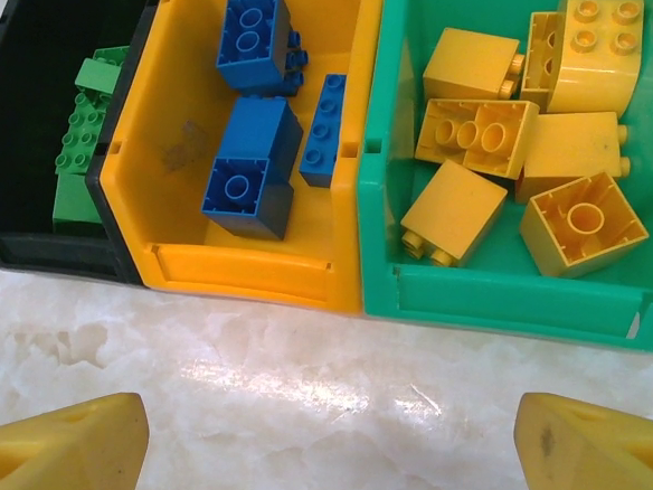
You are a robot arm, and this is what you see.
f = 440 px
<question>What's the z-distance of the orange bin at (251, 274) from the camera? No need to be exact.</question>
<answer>21cm.</answer>
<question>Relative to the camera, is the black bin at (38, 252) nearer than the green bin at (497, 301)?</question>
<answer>Nope.</answer>
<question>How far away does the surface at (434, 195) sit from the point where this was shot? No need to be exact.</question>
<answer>20cm.</answer>
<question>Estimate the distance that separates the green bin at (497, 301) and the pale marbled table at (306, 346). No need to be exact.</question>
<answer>10cm.</answer>
